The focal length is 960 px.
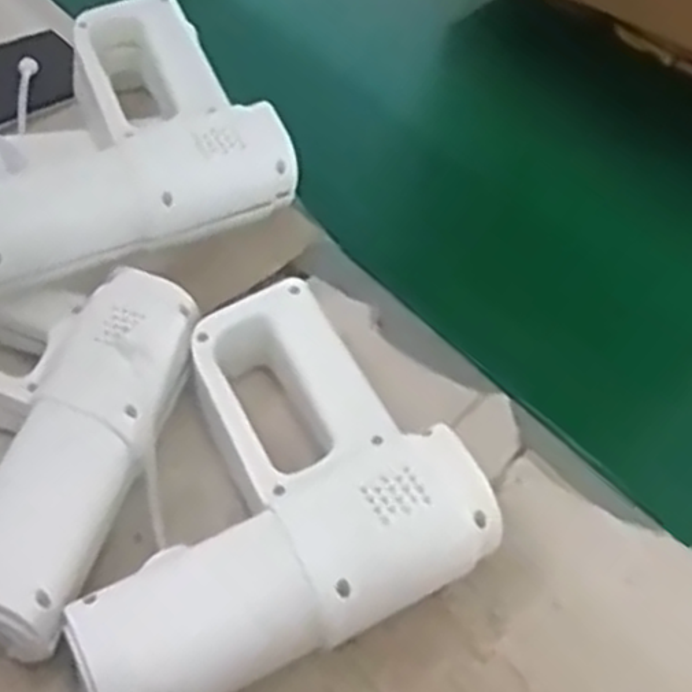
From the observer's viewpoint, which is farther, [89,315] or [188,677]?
[89,315]

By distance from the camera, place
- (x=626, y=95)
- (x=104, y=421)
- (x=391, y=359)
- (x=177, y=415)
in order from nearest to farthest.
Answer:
1. (x=104, y=421)
2. (x=177, y=415)
3. (x=391, y=359)
4. (x=626, y=95)

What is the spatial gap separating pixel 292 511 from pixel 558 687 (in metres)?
0.150

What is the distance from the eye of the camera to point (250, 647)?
448mm

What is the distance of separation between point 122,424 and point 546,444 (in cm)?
24.2

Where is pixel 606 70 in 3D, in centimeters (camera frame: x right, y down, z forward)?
(24.3, -26.3, 93.3)

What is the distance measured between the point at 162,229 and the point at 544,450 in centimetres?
25.2

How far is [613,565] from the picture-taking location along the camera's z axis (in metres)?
0.536

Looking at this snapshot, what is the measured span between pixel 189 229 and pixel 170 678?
255 mm

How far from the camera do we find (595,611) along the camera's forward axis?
522 millimetres

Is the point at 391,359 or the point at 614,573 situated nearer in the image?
the point at 614,573

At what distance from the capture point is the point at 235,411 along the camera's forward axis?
510 millimetres

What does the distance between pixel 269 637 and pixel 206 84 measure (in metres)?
0.340

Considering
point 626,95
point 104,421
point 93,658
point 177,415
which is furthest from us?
point 626,95

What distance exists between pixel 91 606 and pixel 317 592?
103mm

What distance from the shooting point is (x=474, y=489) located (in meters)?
0.497

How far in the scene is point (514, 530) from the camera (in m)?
0.542

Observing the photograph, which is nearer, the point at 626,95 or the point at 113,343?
the point at 113,343

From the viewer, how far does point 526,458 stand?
0.570 meters

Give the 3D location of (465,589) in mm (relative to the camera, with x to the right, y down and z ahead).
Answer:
(57, 121, 525)

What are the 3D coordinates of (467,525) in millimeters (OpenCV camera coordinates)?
(55, 83, 488)

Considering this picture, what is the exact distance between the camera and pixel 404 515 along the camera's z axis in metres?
0.477

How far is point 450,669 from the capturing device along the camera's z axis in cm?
50.5
